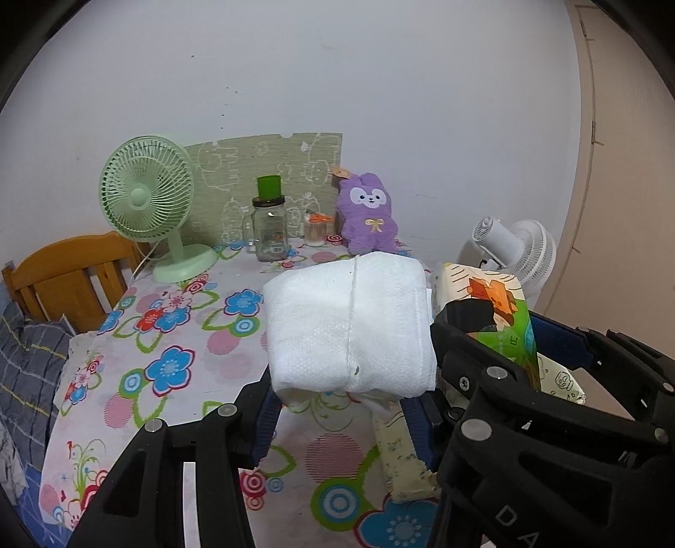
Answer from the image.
**Say whether pixel (428, 372) is located less than 50 mm from the camera that shot this. Return a boolean.**
false

**Could you estimate how far pixel (563, 267) is from the camera?**
approx. 871 mm

**Which of pixel (352, 85) and pixel (415, 456) is at the greater distance from the camera?**
pixel (352, 85)

**depth check: pixel (430, 110) vs pixel (515, 326), which is farther**
pixel (430, 110)

**Compute the depth of pixel (317, 449) in camera coordinates.**
approx. 233 mm

